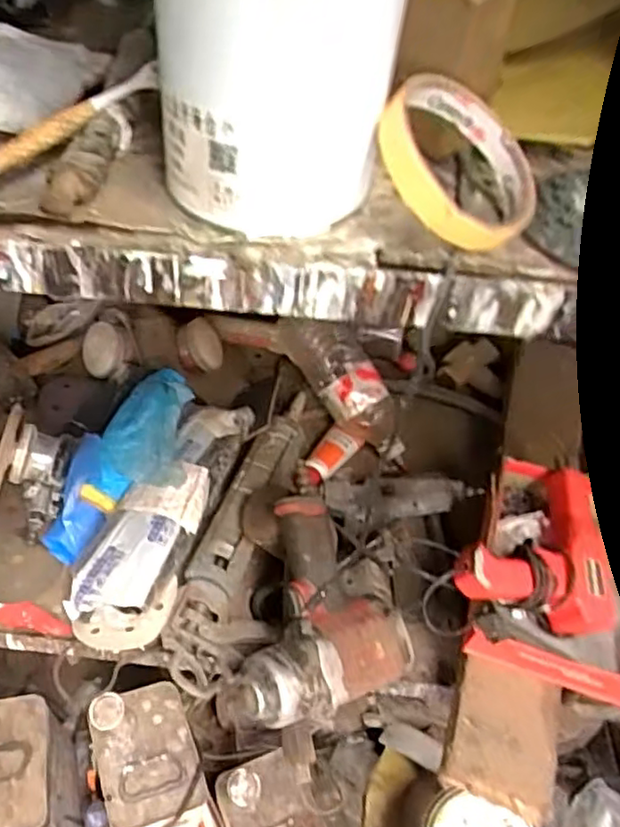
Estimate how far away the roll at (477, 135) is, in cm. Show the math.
Endpoints: (398, 88), (517, 237)
Real span ≈ 9.1 cm
Span in pixels = √((517 − 398)² + (237 − 88)²) = 191 px
Focal length ≈ 660 px
Depth = focal length × real span / span in pixels = 660 × 9.1 / 191 = 31.4 cm
